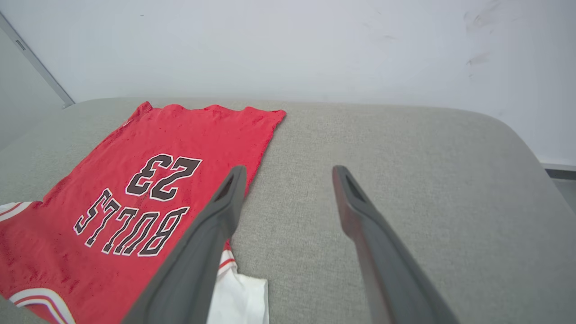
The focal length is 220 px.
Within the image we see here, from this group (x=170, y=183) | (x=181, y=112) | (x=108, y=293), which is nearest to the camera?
(x=108, y=293)

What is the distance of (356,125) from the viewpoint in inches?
14.95

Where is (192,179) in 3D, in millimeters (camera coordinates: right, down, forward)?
(-138, 30, 320)

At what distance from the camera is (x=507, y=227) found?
0.232 meters

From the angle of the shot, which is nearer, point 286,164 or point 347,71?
point 286,164

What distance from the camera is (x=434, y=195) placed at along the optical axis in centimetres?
27.0

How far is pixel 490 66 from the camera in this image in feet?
1.596

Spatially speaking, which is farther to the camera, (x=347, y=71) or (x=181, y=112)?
(x=347, y=71)

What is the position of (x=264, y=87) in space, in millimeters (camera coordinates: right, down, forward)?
(-67, -220, 670)

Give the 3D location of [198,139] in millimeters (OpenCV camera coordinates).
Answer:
(-158, -35, 391)

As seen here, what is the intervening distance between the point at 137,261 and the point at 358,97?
607 mm

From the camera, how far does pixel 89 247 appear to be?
0.269 metres

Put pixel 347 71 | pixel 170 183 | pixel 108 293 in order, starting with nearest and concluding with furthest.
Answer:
pixel 108 293
pixel 170 183
pixel 347 71

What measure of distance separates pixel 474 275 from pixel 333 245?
0.451 ft

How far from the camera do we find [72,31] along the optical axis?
2.250ft

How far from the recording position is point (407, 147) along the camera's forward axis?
0.331 metres

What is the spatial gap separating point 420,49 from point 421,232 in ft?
1.506

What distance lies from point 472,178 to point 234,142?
35.2cm

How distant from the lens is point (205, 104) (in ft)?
1.659

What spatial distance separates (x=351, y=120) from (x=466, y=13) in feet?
1.150

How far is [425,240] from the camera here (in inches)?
9.16

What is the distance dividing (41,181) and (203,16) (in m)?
0.508
